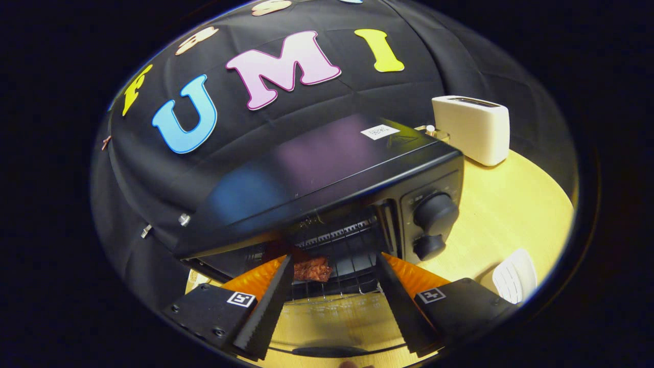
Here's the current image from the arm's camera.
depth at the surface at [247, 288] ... 0.08 metres
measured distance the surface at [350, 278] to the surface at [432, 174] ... 0.20 metres
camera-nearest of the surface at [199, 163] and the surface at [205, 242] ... the surface at [205, 242]
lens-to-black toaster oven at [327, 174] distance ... 0.12 metres
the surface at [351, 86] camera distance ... 0.48 metres
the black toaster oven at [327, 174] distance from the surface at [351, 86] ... 0.55 metres
